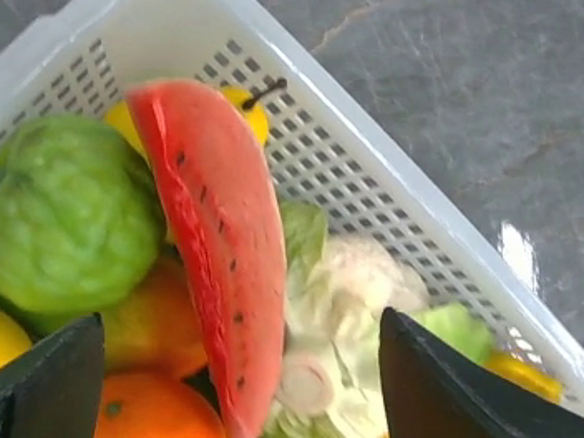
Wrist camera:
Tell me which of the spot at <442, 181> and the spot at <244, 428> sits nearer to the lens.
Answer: The spot at <244, 428>.
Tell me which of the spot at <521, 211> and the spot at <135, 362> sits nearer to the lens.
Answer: The spot at <135, 362>.
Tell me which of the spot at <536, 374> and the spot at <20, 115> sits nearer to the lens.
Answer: The spot at <20, 115>.
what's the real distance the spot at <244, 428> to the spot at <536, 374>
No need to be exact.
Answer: 14 cm.
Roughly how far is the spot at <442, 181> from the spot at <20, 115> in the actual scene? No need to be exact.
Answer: 26 cm.
